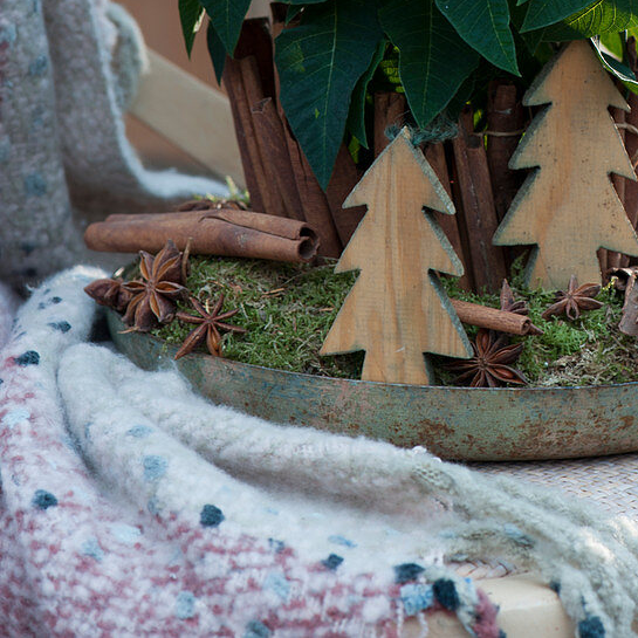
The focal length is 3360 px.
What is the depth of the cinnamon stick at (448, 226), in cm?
164.6
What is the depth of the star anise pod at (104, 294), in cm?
168.7
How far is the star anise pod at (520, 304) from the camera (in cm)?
162.0
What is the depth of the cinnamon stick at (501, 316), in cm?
159.7
